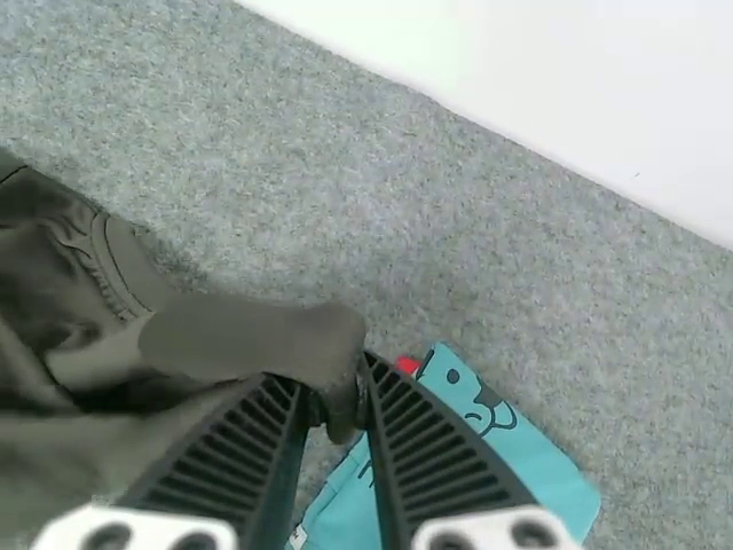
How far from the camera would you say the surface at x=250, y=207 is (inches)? around 13.5 inches
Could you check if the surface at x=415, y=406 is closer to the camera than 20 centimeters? yep
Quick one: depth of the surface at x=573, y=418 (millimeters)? around 384 millimeters
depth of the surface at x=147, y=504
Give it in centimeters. around 7.8 centimeters
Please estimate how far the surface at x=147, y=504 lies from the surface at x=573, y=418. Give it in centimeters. around 36.6 centimeters
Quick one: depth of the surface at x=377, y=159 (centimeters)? around 38.4 centimeters
